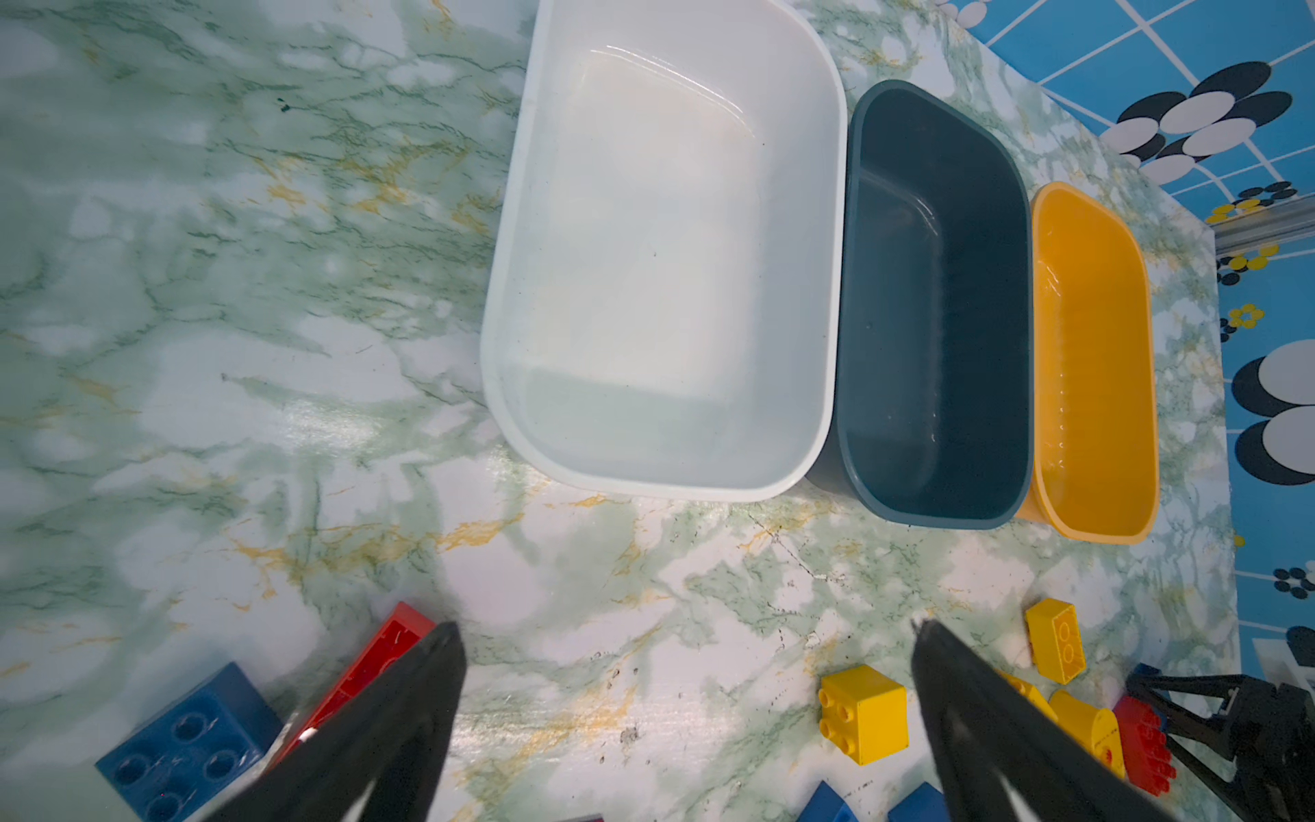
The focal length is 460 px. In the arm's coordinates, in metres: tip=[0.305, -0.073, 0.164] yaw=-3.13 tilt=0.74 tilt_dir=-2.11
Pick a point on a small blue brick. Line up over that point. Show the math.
Small blue brick: pixel (175, 763)
Going straight down, the gripper lands at: (548, 534)
Error right in the picture ~ -0.123 m
Error up in the picture ~ -0.060 m
Picture right, in the arm's axes = (cos(yaw), sin(yaw)) = (cos(-3.13), sin(-3.13)) = (-1.000, -0.012)
Picture up, in the arm's axes = (-sin(yaw), cos(yaw)) = (0.012, -1.000)
Move = error right * picture right + error up * picture up = -0.123 * (-1.000, -0.012) + (-0.060) * (0.012, -1.000) = (0.122, 0.061) m
Target = tip + move = (0.305, -0.073) + (0.122, 0.061) = (0.427, -0.012) m
Length of the move = sqrt(0.122**2 + 0.061**2) = 0.136 m
Lined up before the move (within 0.02 m)? 0.136 >= 0.02, so no
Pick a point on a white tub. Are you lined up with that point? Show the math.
White tub: pixel (659, 340)
Going straight down, the gripper lands at: (548, 534)
Error right in the picture ~ 0.057 m
Error up in the picture ~ 0.096 m
Picture right, in the arm's axes = (cos(yaw), sin(yaw)) = (cos(-3.13), sin(-3.13)) = (-1.000, -0.012)
Picture up, in the arm's axes = (-sin(yaw), cos(yaw)) = (0.012, -1.000)
Move = error right * picture right + error up * picture up = 0.057 * (-1.000, -0.012) + 0.096 * (0.012, -1.000) = (-0.056, -0.097) m
Target = tip + move = (0.305, -0.073) + (-0.056, -0.097) = (0.249, -0.170) m
Length of the move = sqrt((-0.056)**2 + (-0.097)**2) = 0.112 m
Lined up (within 0.02 m)? 0.112 >= 0.02, so no
